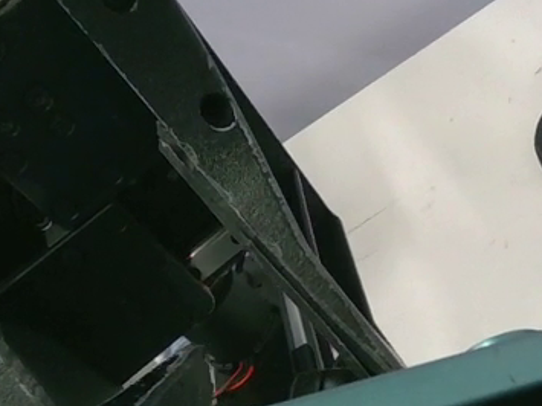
Is the spot at pixel (x=513, y=289) further away from the camera than the spot at pixel (x=67, y=63)? Reply YES or NO. YES
Can you tell me whether the spot at pixel (x=232, y=176) or the spot at pixel (x=411, y=283) is closer to the camera? The spot at pixel (x=232, y=176)
From where this photo was taken, how far away is the spot at pixel (x=104, y=362)? No need to be exact. 20 centimeters
What's the camera's distance to the spot at pixel (x=200, y=316)? No need to be exact. 21 centimeters
What's the distance from my viewpoint to the spot at pixel (x=159, y=176)? No need to be exact. 20 centimeters
distance the spot at pixel (x=200, y=316) and the spot at pixel (x=411, y=283)
No need to be exact. 29 centimeters
